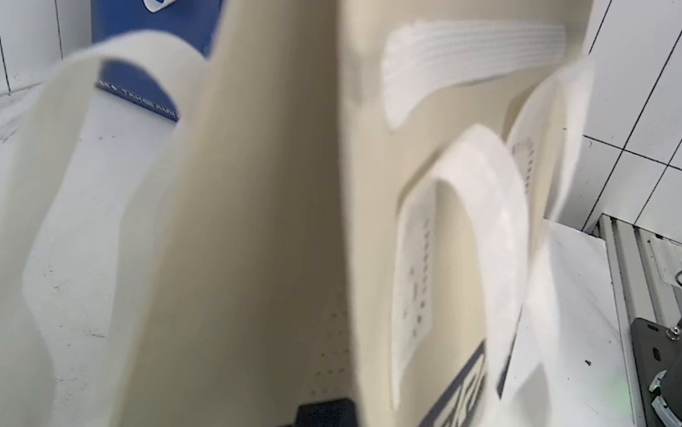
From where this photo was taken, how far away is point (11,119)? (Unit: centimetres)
Approximately 53.1 centimetres
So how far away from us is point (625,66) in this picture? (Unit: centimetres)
Approximately 52.1 centimetres
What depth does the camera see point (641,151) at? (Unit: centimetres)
Approximately 55.2 centimetres
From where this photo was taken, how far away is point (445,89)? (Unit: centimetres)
Approximately 8.2 centimetres
